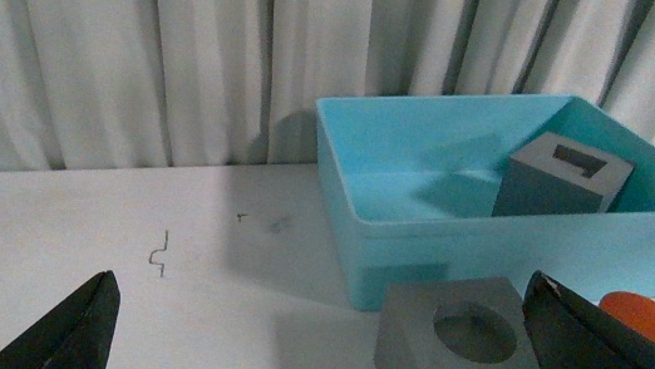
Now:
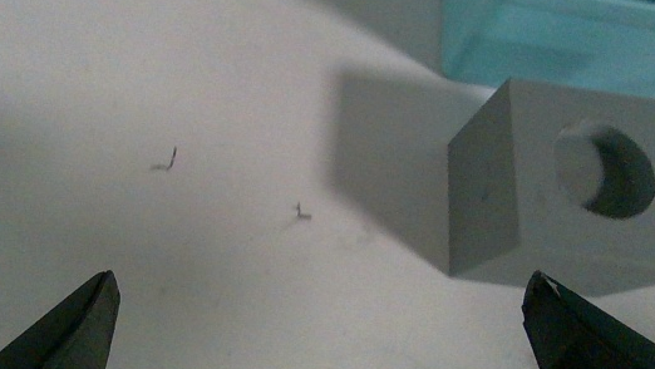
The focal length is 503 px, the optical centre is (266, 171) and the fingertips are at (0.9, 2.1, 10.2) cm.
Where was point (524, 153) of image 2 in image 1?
[412, 332]
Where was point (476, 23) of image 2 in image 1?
[357, 260]
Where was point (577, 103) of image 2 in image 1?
[439, 290]
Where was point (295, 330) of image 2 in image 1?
out of view
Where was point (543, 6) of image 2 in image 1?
[392, 235]
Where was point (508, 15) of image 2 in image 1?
[373, 247]
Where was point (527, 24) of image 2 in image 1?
[389, 250]
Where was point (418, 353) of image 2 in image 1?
out of view
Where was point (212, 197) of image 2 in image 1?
out of view
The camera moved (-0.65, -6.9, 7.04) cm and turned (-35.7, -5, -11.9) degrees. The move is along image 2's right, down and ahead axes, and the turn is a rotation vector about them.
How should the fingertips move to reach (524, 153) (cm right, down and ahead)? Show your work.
In image 1: (412, 332)
Lens distortion: small
Without the rotation = (412, 332) rotated by (35.7, 5, 11.9) degrees = (455, 43)
Parallax in y = 43 - 153 = -110 px
Pixels from centre = 43 - 171 = -128 px
Depth = (focal length · move down - pixels from centre · move ahead) / parallax = (503 · (-6.9) - (-128) · 7.04) / (-110) = (-3470.7 - (-901.12)) / (-110) = -2569.58 / (-110) = 23.4 cm
Right of the camera = (x - centre x) · depth / focal length = (524 - 266) · 23.4 / 503 = 12.0 cm
Down from the camera = (y - centre y) · depth / focal length = (153 - 171) · 23.4 / 503 = -0.8 cm
From the fingertips = (right, down, depth) - fingertips = (12.0, -0.8, 23.4) - (0.9, 2.1, 10.2) = (11.1, -2.9, 13.2) cm
Would closing now pinch that exact spot? no
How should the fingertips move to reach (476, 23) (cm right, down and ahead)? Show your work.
In image 1: (357, 260)
Lens distortion: small
Without the rotation = (357, 260) rotated by (35.7, 5, 11.9) degrees = (427, -45)
Parallax in y = -45 - 23 = -68 px
Pixels from centre = -45 - 171 = -216 px
Depth = (focal length · move down - pixels from centre · move ahead) / parallax = (503 · (-6.9) - (-216) · 7.04) / (-68) = (-3470.7 - (-1520.64)) / (-68) = -1950.06 / (-68) = 28.7 cm
Right of the camera ≈ 12.1 cm
Down from the camera ≈ -8.6 cm
From the fingertips = (right, down, depth) - fingertips = (12.1, -8.6, 28.7) - (0.9, 2.1, 10.2) = (11.2, -10.7, 18.5) cm
Would closing now pinch that exact spot? no
